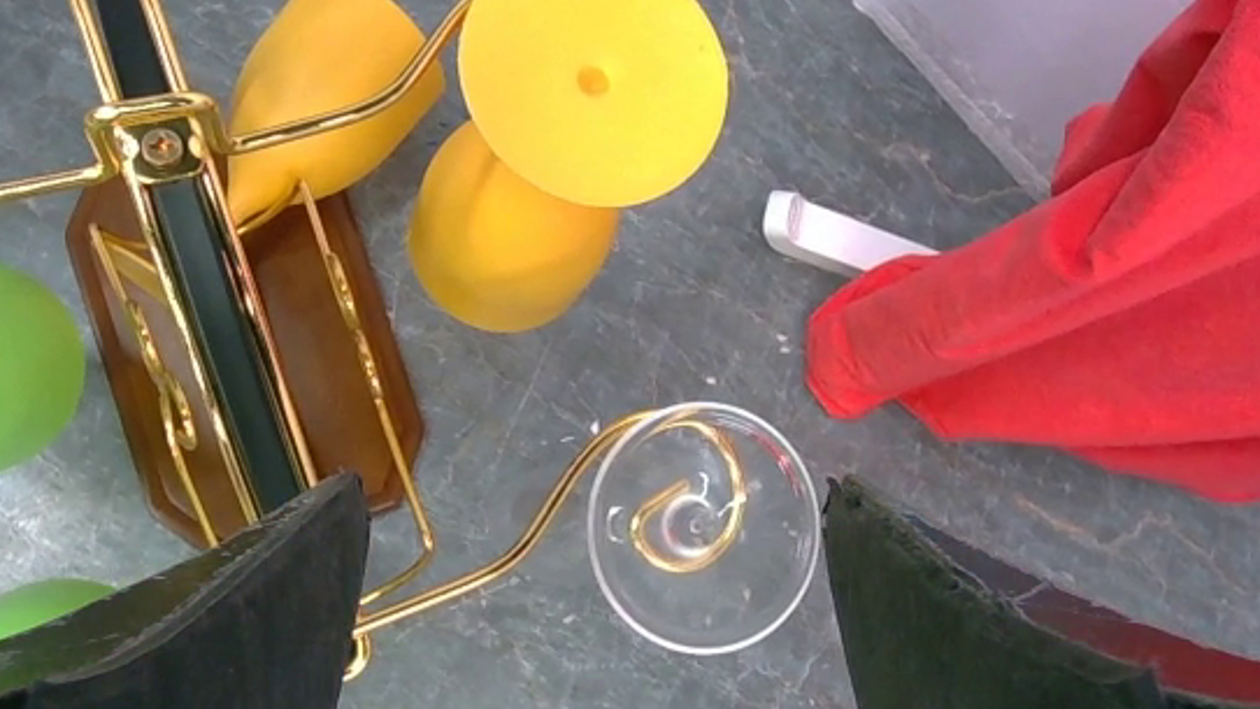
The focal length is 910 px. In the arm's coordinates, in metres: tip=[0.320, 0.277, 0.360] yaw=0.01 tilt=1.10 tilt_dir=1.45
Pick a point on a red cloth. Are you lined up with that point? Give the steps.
Red cloth: pixel (1149, 324)
Going straight down, the gripper lands at: (427, 556)
Error right in the picture ≈ 0.294 m
Error up in the picture ≈ 0.098 m
Picture right, in the arm's axes = (cos(yaw), sin(yaw)) = (cos(0.01), sin(0.01)) = (1.000, 0.010)
Picture up, in the arm's axes = (-sin(yaw), cos(yaw)) = (-0.010, 1.000)
Move = error right × picture right + error up × picture up = 0.294 × (1.000, 0.010) + 0.098 × (-0.010, 1.000) = (0.293, 0.101) m
Goal = tip + move = (0.320, 0.277) + (0.293, 0.101) = (0.613, 0.378) m
Length of the move = √(0.293² + 0.101²) = 0.310 m
Lined up (within 0.02 m)? 0.310 ≥ 0.02, so no
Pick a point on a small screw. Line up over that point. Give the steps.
Small screw: pixel (163, 149)
Going straight down, the gripper lands at: (427, 556)
Error right in the picture ≈ -0.082 m
Error up in the picture ≈ 0.078 m
Picture right, in the arm's axes = (cos(yaw), sin(yaw)) = (cos(0.01), sin(0.01)) = (1.000, 0.010)
Picture up, in the arm's axes = (-sin(yaw), cos(yaw)) = (-0.010, 1.000)
Move = error right × picture right + error up × picture up = -0.082 × (1.000, 0.010) + 0.078 × (-0.010, 1.000) = (-0.083, 0.077) m
Goal = tip + move = (0.320, 0.277) + (-0.083, 0.077) = (0.237, 0.354) m
Length of the move = √((-0.083)² + 0.077²) = 0.113 m
Lined up before moving (within 0.02 m)? 0.113 ≥ 0.02, so no
